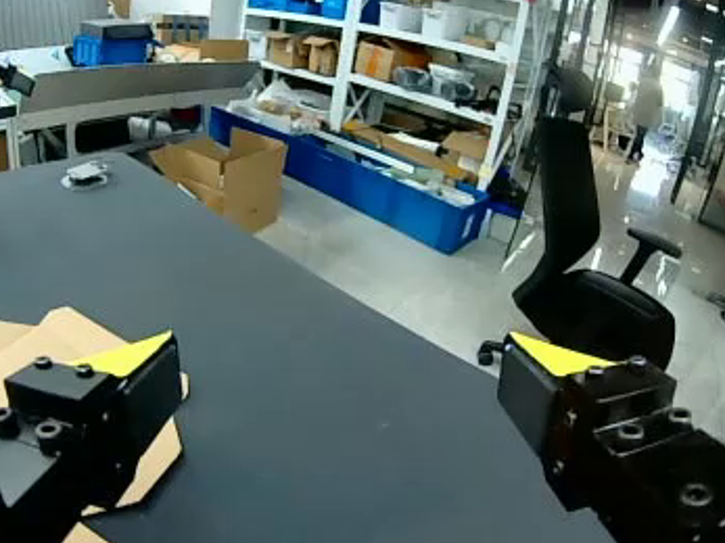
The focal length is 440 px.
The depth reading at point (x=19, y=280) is 0.43 metres.
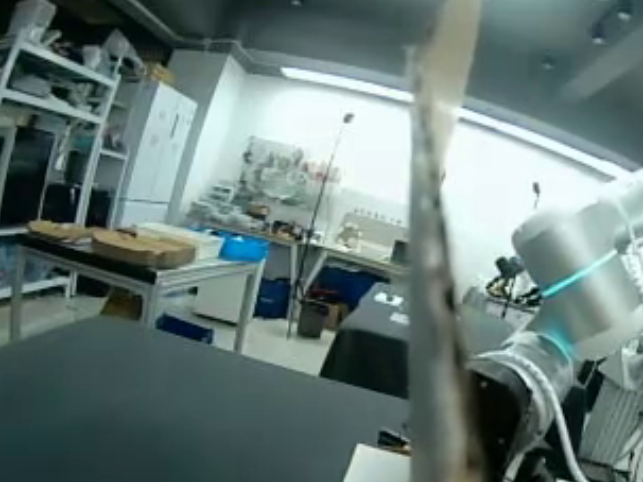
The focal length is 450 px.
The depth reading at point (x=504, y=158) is 4.55 metres.
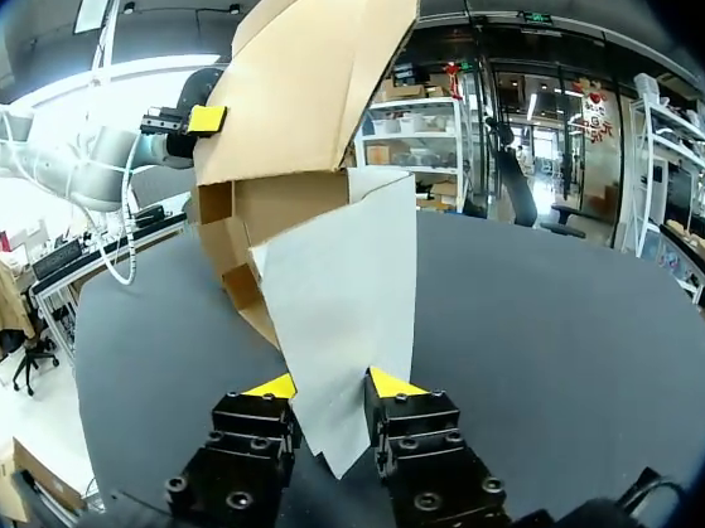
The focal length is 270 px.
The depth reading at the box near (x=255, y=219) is 0.24 metres.
